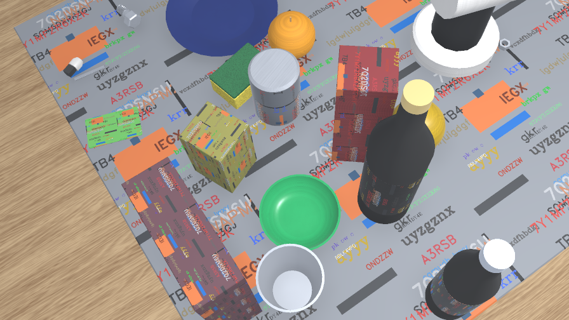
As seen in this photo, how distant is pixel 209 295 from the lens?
1.827 ft

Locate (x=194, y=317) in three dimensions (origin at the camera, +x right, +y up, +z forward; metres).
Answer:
(-0.123, -0.214, 0.758)

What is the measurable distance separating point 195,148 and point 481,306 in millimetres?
437

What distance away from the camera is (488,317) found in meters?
1.350

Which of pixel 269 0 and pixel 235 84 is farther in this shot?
pixel 269 0

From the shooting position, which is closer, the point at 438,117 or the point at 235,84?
the point at 438,117

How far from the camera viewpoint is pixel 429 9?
0.906m

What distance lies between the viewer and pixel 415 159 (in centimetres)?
61.5

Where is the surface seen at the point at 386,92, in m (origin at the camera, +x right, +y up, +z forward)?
(0.119, 0.079, 0.651)

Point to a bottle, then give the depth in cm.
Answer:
[468, 279], 59.5 cm

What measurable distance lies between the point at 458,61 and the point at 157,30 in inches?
19.84

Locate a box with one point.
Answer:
[362,97]

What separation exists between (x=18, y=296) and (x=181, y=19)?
912mm

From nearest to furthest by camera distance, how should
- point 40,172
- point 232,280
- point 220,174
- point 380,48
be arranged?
point 232,280 < point 380,48 < point 220,174 < point 40,172

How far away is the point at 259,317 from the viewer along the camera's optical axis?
754mm

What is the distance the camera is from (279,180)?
80.8cm

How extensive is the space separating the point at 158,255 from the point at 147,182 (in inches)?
8.59

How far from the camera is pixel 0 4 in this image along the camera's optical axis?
1.827m

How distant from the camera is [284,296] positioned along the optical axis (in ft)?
2.491

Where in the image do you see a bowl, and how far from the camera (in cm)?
(300, 211), 80.8 cm
